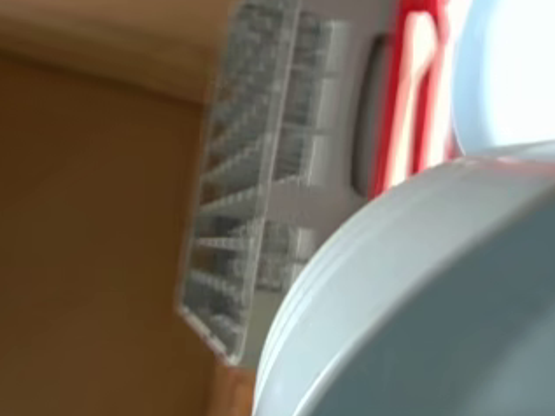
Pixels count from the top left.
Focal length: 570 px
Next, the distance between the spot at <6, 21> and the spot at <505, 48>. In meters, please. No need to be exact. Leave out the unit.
0.97
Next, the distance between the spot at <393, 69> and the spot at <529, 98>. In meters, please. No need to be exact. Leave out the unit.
0.18
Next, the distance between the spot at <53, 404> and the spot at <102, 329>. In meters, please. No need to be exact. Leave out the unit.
0.16
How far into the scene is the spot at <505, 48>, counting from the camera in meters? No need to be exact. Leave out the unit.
0.36
